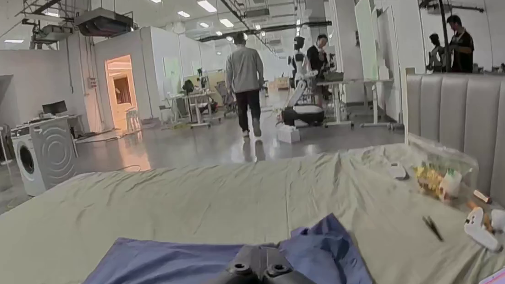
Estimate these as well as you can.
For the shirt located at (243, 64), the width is 0.56 meters.
